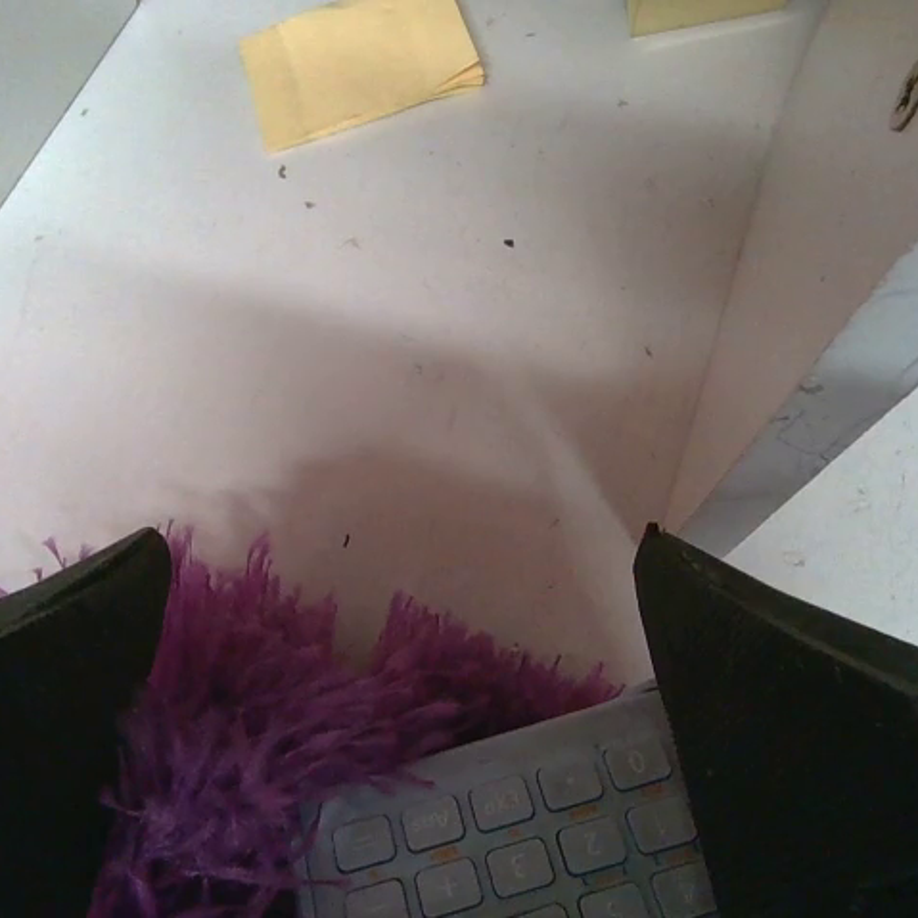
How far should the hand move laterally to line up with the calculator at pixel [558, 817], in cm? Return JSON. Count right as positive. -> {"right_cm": 2.8}
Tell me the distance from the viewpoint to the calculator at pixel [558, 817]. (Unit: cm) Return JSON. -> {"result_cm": 13.2}
